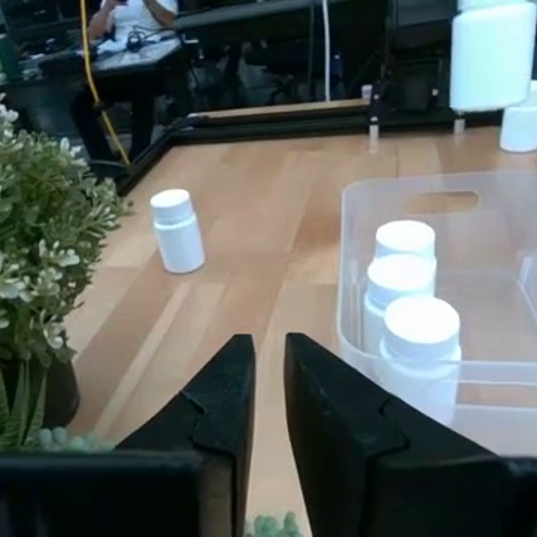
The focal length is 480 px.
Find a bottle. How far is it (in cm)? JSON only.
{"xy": [172, 209], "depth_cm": 43.2}
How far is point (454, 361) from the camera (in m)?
0.230
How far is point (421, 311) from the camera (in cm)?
25.4
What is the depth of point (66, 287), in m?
0.241
